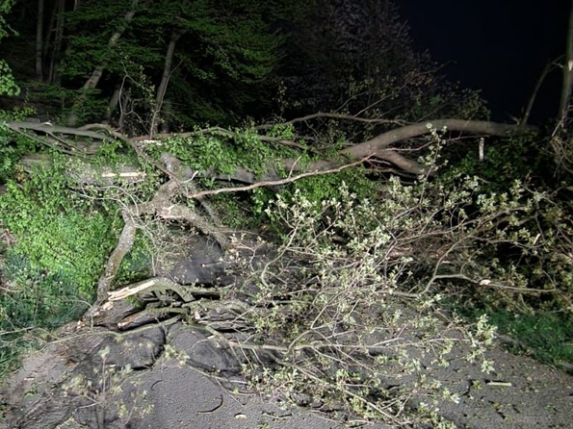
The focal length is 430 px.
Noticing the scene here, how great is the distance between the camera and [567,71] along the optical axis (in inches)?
340

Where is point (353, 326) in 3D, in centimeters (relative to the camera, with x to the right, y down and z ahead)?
(68, 121, 474)

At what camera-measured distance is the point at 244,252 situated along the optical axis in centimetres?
659

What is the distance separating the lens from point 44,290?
4.77 metres

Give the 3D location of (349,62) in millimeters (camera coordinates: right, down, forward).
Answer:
(1527, -4017, 11932)

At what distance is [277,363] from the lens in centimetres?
445

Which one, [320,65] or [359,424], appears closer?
[359,424]

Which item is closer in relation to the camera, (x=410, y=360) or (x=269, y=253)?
(x=410, y=360)

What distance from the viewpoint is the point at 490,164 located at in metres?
8.05

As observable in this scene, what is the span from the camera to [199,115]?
1102cm

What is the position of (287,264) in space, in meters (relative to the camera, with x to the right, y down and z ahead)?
(-0.03, 0.64, 5.55)

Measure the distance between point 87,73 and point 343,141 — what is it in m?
6.19

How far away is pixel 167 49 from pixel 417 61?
6.29 metres

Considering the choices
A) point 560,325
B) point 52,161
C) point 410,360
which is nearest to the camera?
point 410,360

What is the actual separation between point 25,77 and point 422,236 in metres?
12.1

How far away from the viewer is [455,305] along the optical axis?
22.0ft

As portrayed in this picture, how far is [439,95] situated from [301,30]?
14.8 feet

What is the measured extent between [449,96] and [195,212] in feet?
19.3

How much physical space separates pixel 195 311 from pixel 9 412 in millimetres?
2164

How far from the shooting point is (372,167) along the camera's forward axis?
27.1 ft

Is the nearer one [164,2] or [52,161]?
[52,161]

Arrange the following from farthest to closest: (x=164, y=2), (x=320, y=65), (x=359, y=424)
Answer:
1. (x=320, y=65)
2. (x=164, y=2)
3. (x=359, y=424)

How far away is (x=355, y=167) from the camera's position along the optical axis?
24.5 ft
